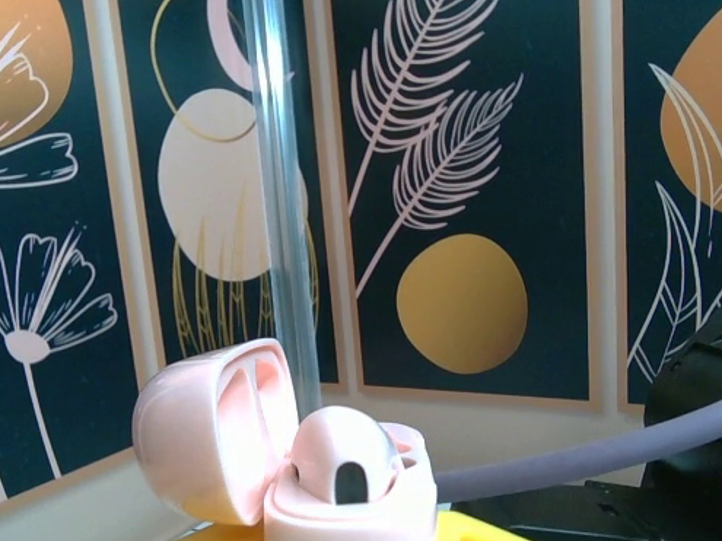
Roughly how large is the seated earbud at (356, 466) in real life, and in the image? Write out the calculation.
Physical size ≈ 1.3 cm
Endpoints: (299, 428), (388, 487)
Size in pixels = √((388 − 299)² + (487 − 428)²) = 107 px
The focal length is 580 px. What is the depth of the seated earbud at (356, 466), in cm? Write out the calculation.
Distance = focal length × physical size / size in pixels = 580 × 1.3 / 107 = 7.0 cm
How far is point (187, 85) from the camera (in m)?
0.705
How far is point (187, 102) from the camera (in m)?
0.706
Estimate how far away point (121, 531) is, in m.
0.628
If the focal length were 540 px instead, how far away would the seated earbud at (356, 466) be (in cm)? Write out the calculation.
Distance = focal length × physical size / size in pixels = 540 × 1.3 / 107 = 6.6 cm
